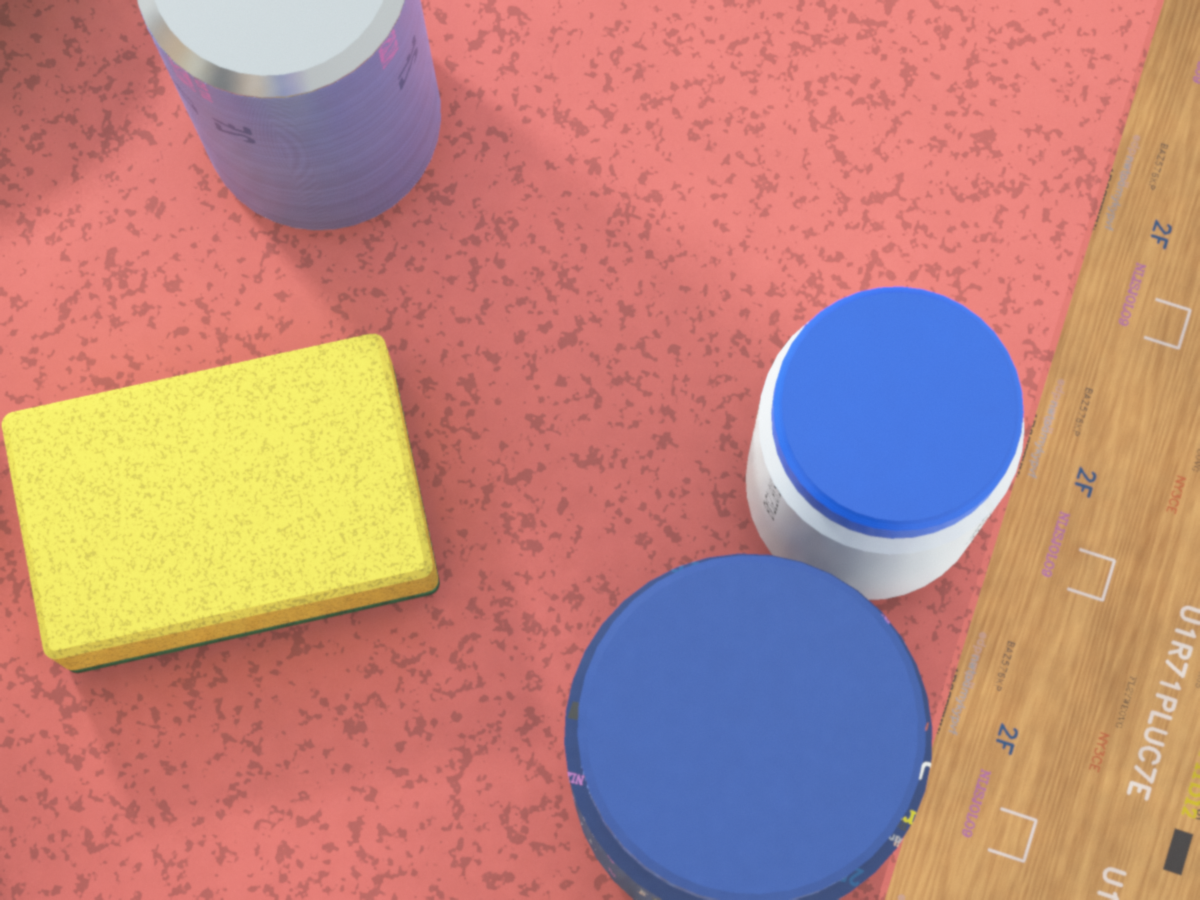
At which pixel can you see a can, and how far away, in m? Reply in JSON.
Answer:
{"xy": [305, 100], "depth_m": 0.673}

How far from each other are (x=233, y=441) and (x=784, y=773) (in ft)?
0.614

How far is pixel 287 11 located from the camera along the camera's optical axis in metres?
0.668

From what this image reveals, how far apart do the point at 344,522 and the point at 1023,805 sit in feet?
3.139

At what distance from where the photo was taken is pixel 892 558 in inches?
27.15

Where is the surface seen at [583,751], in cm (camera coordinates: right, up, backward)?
(-0.4, -6.8, -63.7)

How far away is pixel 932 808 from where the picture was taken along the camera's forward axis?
63.81 inches

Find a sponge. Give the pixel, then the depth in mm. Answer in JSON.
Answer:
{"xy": [219, 504], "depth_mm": 735}

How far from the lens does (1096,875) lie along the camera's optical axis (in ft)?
5.290

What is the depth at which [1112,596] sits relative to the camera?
1.644 meters

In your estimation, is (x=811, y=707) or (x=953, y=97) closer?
(x=811, y=707)

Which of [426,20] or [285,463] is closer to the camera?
[285,463]

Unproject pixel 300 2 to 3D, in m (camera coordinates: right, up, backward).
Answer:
(-0.071, 0.105, -0.668)

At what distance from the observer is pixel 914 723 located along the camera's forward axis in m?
0.637

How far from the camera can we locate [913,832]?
5.309ft

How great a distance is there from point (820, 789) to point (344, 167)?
0.691ft

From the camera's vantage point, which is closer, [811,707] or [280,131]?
[811,707]

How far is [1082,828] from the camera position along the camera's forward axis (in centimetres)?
161.8

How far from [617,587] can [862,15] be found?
6.93 inches
